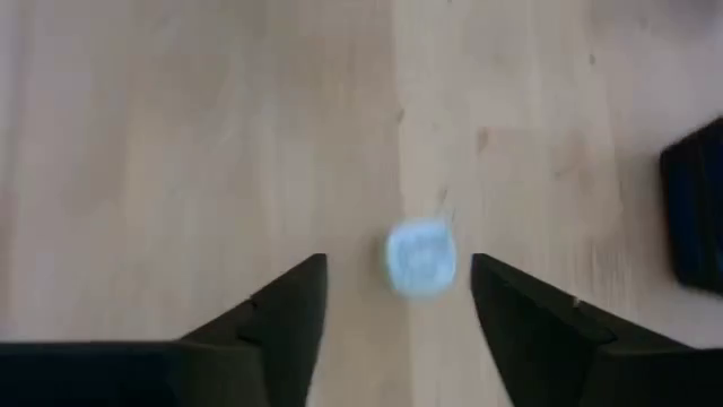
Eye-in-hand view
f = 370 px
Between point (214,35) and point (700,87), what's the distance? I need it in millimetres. About 294 mm, straight-line.
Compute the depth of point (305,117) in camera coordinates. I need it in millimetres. Point (305,117) sits about 184 mm away.
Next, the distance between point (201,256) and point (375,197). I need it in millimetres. roughly 87 mm
